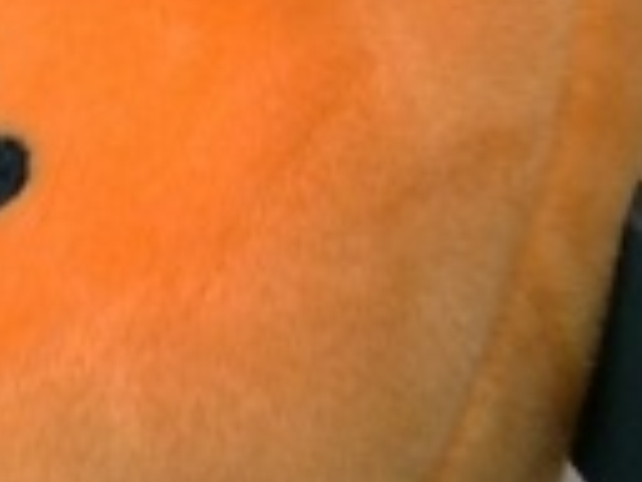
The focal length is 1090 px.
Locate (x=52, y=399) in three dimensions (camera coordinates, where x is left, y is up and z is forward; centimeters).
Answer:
(1.7, -1.0, 7.0)

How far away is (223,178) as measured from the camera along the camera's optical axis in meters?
0.07

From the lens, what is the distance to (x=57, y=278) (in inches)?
2.78

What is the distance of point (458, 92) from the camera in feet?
0.25

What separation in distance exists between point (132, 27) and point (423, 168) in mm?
21

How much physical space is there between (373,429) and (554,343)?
1.9 cm

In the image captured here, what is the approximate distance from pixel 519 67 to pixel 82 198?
31 millimetres

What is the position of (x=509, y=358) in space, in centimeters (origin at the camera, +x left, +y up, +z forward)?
(-1.2, -0.8, 8.0)

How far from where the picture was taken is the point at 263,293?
0.07 metres

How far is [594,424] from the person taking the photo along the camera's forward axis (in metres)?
0.09

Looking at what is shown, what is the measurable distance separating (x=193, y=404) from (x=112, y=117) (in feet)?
0.06

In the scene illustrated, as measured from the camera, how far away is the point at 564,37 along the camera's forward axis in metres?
0.08

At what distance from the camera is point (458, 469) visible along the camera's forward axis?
0.255ft

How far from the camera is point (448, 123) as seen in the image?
0.247ft

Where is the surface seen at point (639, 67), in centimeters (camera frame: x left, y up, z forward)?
(-2.2, 1.3, 8.5)

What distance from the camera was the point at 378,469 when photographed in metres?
0.07
